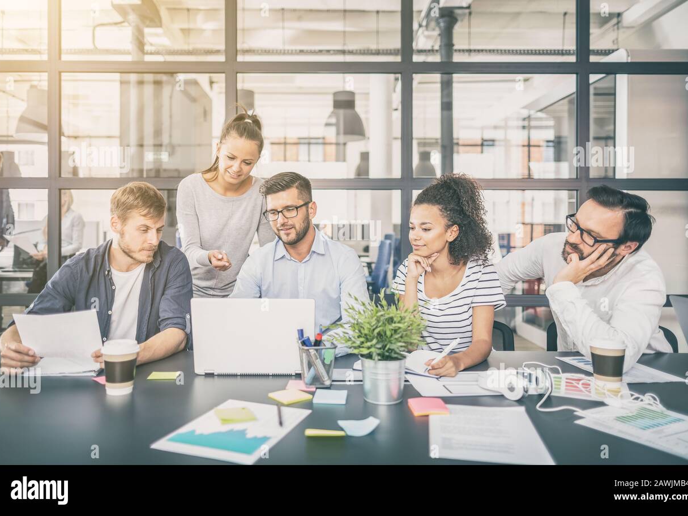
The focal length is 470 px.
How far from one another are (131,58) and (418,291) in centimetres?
293

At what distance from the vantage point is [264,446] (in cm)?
100

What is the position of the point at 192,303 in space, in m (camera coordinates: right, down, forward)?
(-0.48, 0.14, 1.48)

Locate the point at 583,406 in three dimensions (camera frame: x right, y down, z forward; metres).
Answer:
(0.63, 0.39, 1.24)

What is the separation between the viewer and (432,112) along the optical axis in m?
4.30

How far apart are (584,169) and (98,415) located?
327 centimetres

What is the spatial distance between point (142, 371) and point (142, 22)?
379 centimetres

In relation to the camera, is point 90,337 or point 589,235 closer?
point 90,337

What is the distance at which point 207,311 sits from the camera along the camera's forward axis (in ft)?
4.85

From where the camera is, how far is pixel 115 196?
215cm

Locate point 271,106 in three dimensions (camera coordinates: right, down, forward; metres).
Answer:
(-1.50, -3.14, 9.79)

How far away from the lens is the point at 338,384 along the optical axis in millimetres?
1433

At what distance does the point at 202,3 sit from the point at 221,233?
9.77ft

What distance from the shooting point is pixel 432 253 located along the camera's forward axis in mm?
2112

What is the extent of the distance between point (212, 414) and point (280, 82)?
7.69m

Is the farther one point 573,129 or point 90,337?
point 573,129

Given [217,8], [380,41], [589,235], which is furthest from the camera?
[380,41]

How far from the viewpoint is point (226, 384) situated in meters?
1.43

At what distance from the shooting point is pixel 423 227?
212 centimetres

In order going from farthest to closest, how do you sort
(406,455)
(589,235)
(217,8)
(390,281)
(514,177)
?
(390,281) → (217,8) → (514,177) → (589,235) → (406,455)

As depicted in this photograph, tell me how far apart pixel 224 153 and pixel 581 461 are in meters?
2.20

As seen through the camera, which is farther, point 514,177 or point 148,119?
point 148,119
